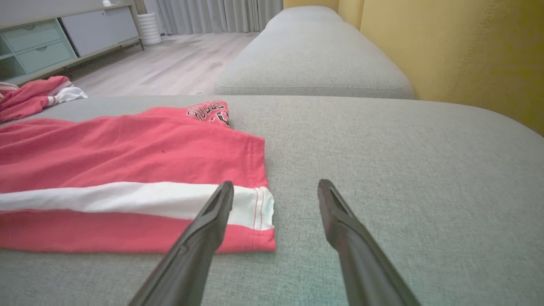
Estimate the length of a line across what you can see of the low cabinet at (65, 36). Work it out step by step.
Real span ≈ 38.0 cm
Edge pixels: (60, 16), (72, 64)
Span in the image = √((72 − 60)² + (64 − 16)²) = 49 px
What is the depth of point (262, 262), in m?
0.155
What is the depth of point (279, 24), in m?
1.155
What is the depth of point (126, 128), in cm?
21.0
